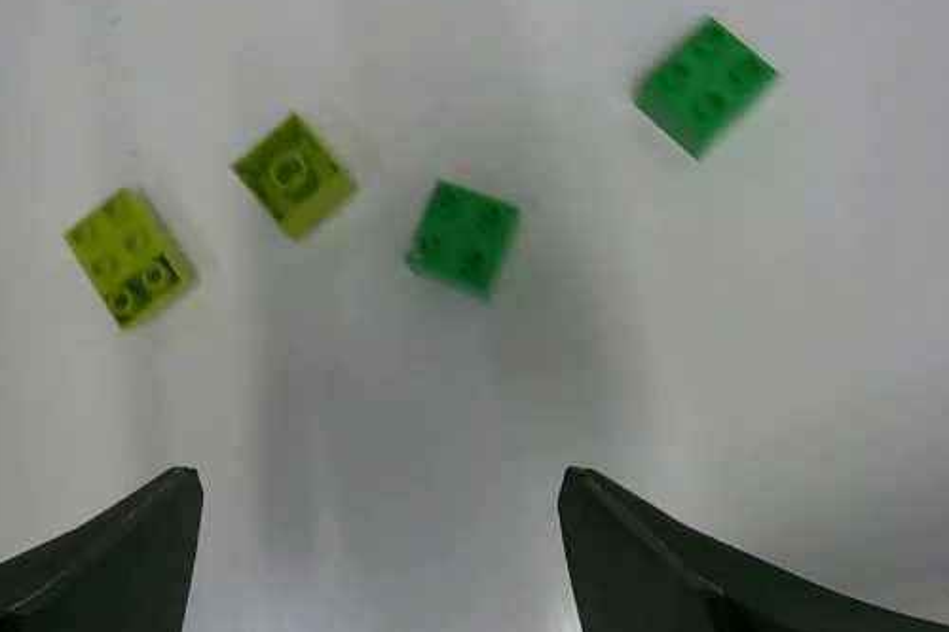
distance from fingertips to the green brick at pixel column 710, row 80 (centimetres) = 19.1
